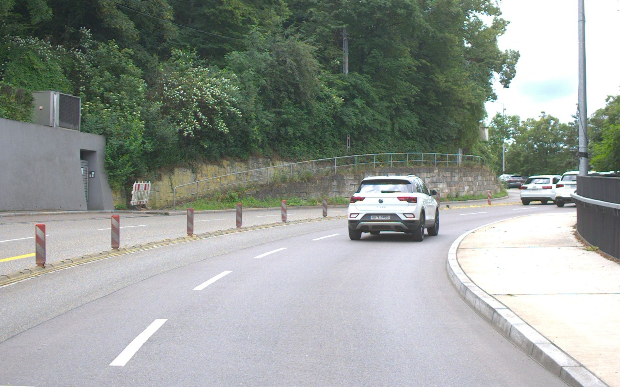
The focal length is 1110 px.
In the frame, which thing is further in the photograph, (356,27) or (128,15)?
(356,27)

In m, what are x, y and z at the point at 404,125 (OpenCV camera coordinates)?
(5.52, -3.61, 62.98)

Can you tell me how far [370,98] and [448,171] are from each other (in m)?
8.83

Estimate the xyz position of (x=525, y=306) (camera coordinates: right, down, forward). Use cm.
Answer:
(237, 127, 1206)

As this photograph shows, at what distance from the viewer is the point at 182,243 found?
24152 millimetres

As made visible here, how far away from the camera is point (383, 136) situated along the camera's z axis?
6173cm

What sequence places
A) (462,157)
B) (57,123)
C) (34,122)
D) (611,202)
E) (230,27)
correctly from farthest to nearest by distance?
(462,157) > (230,27) > (57,123) > (34,122) > (611,202)

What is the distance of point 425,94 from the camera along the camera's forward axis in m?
65.4

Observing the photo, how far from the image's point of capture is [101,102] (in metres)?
43.0

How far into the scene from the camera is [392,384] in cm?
834

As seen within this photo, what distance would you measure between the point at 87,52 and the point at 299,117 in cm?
1221

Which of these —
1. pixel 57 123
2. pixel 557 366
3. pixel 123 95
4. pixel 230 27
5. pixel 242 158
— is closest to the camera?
pixel 557 366

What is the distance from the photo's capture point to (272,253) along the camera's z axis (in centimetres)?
2187

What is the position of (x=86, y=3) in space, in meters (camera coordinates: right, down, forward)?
(-9.55, -7.97, 47.72)

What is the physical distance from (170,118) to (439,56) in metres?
26.4

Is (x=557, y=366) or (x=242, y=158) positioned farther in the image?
(x=242, y=158)

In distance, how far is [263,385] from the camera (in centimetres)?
828

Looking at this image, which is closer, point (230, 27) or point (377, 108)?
point (230, 27)

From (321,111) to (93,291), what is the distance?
41.0 m

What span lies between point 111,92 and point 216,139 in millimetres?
6106

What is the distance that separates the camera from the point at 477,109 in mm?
72958

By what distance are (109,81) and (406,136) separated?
24.6 meters

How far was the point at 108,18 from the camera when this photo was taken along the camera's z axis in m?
47.2
